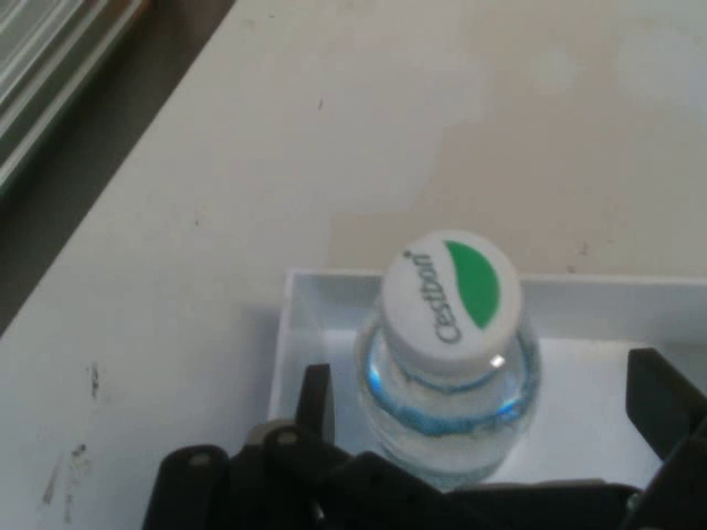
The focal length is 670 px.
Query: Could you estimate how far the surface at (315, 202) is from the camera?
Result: The distance from the camera to the surface at (315, 202) is 37.4 cm.
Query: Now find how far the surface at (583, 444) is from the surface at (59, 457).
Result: Measured in 3D, the distance from the surface at (59, 457) to the surface at (583, 444) is 25.0 cm.
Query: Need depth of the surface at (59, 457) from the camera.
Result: The camera is separated from the surface at (59, 457) by 32.8 cm.
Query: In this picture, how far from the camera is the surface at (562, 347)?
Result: The estimated depth of the surface at (562, 347) from the camera is 33.0 cm.
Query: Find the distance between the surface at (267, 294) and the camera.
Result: From the viewpoint of this photo, the surface at (267, 294) is 35.4 cm away.
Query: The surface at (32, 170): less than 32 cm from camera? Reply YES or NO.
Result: NO
